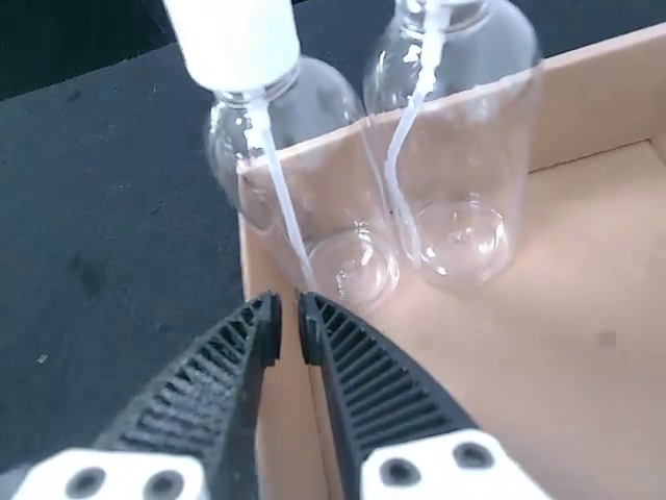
The camera is separated from point <656, 255> by 6 in.
In camera coordinates, point <381, 438> has a depth of 3 in.
Weighing point <53, 394> against point <65, 181> for camera distance, the nearer is point <53, 394>.
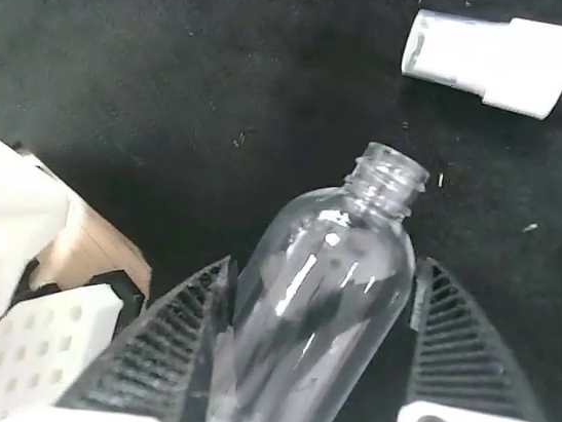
The camera is separated from point <47, 258> by 7 in.
In camera coordinates, point <554, 207> has a depth of 5 in.
Weighing point <517, 246> against point <139, 38> for camera distance, the nearer is point <517, 246>.
